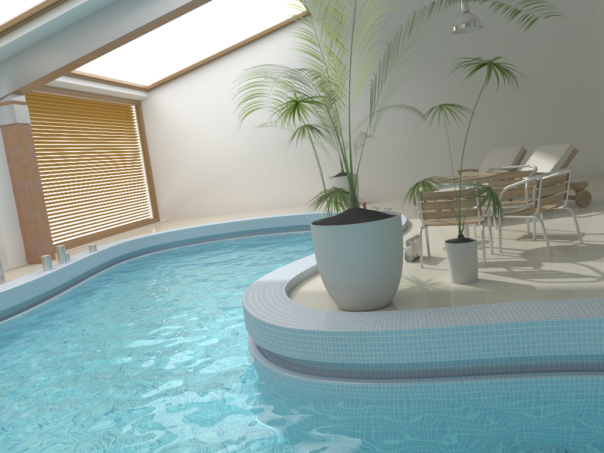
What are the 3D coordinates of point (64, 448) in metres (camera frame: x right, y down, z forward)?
(-1.28, 1.19, 2.81)

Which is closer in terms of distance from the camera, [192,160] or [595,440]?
[595,440]

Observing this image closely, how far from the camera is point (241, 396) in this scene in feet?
10.4

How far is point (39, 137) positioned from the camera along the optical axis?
9.51 metres

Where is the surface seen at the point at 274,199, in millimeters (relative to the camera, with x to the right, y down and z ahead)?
(-655, -641, 12489)

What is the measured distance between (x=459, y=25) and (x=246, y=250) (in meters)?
5.17

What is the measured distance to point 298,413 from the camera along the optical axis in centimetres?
287

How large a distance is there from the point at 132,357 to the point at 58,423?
1.01 metres

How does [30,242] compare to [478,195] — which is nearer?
[478,195]

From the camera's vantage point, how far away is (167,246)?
32.6 feet

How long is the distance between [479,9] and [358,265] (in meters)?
9.46

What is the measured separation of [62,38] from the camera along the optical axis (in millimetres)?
7610

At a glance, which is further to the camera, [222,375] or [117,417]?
[222,375]

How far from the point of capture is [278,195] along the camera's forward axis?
1245 centimetres

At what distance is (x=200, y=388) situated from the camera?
3.37m

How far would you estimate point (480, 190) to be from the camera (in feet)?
12.4

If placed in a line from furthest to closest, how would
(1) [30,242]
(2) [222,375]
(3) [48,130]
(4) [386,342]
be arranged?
(3) [48,130]
(1) [30,242]
(2) [222,375]
(4) [386,342]

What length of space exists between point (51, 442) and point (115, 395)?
0.56m

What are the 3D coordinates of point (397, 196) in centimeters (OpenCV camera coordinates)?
(215, -67, 1175)

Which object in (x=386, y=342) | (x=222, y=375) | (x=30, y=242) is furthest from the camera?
(x=30, y=242)

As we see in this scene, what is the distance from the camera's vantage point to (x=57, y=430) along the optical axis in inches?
120

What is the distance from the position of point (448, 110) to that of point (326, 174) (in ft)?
26.0

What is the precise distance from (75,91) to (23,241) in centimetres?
355
